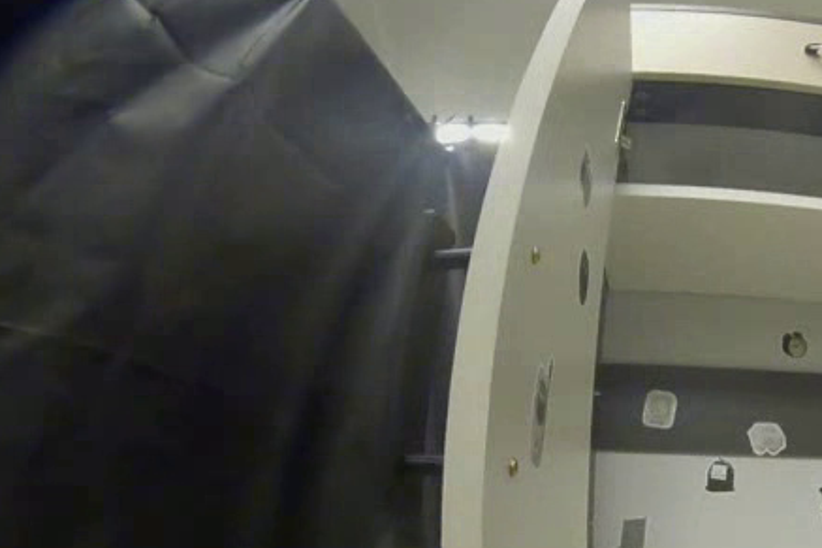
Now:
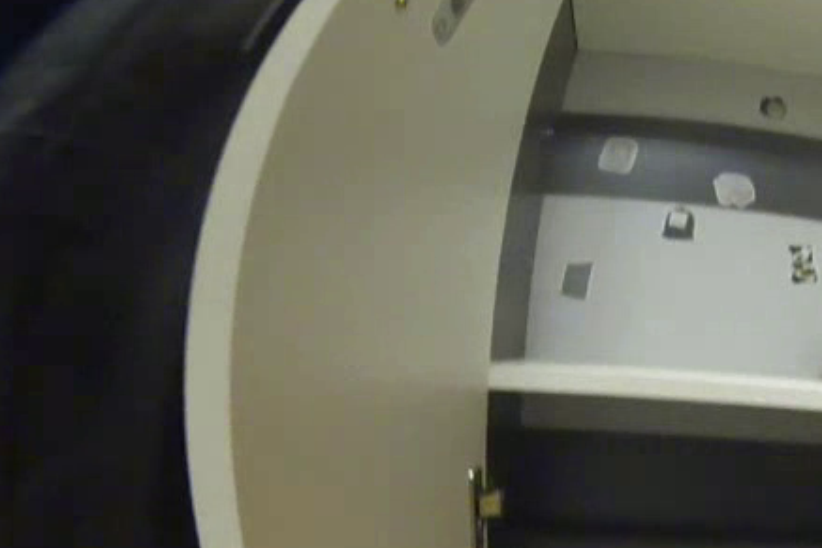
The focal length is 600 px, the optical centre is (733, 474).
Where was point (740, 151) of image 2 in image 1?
[768, 395]
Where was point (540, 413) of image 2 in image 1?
out of view
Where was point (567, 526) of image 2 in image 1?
out of view
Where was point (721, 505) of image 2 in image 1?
out of view
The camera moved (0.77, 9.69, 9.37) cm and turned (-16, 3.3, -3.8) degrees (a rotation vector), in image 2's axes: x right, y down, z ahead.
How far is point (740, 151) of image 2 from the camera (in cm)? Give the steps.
Match in image 1: (768, 395)
Lens distortion: too large to triangulate
Depth ~ 56.5 cm
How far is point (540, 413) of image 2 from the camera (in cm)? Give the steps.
Match in image 1: out of view, so can't triangulate
Depth ~ 57.2 cm
